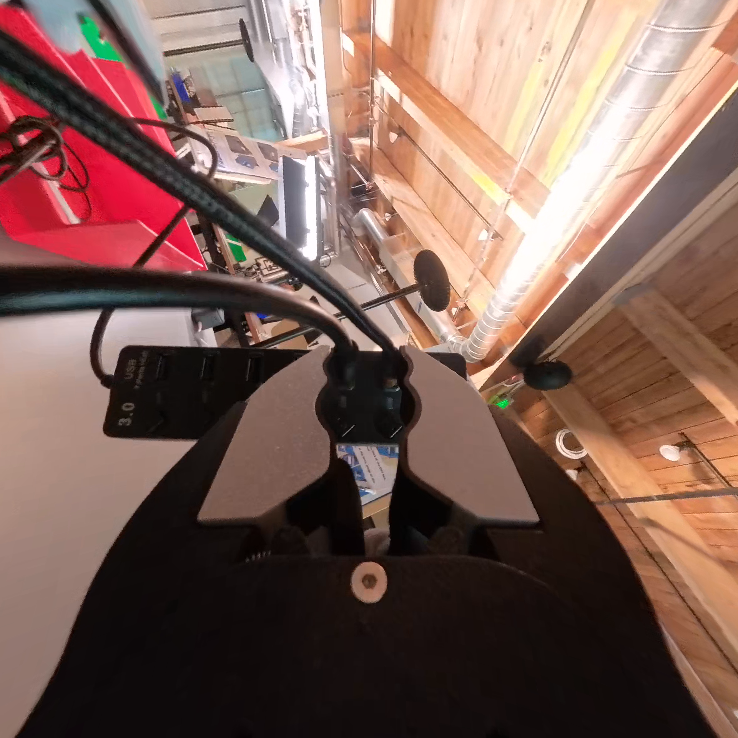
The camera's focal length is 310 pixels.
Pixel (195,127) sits 1.11 m from the camera.
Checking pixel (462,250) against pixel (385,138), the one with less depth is pixel (462,250).
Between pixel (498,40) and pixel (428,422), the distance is 3.88 m.
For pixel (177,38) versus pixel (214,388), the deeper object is pixel (177,38).
